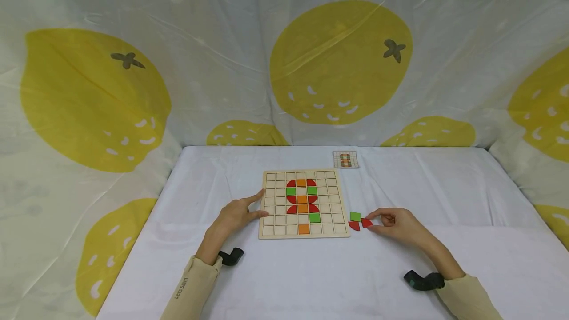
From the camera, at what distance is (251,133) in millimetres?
667

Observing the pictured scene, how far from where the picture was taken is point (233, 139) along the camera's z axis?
0.705 metres

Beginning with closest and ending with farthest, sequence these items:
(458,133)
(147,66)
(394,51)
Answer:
1. (394,51)
2. (147,66)
3. (458,133)

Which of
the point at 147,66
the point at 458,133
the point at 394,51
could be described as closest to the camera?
the point at 394,51

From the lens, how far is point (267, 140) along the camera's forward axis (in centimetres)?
70.0

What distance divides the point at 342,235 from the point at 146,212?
516mm

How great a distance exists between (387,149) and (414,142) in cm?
9.0

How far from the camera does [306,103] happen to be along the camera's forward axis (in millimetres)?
565

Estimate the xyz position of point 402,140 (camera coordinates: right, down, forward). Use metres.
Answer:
(0.365, -0.072, 0.686)

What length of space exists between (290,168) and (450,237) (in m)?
0.449

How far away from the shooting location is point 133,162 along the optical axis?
532 mm

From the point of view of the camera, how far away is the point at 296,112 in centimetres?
59.7

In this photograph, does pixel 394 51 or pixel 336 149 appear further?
pixel 336 149

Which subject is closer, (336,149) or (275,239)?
(275,239)

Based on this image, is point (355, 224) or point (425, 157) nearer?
point (355, 224)

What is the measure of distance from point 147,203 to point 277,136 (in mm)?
425

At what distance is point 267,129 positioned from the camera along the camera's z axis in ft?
2.168

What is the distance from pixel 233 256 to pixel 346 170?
15.72 inches

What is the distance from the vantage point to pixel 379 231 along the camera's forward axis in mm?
491

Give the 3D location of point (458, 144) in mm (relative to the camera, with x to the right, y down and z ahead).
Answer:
(545, -58, 679)

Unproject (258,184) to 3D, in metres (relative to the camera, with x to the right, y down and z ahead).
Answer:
(-0.093, 0.078, 0.617)

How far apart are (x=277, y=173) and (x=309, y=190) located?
117 mm

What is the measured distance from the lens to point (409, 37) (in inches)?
17.00
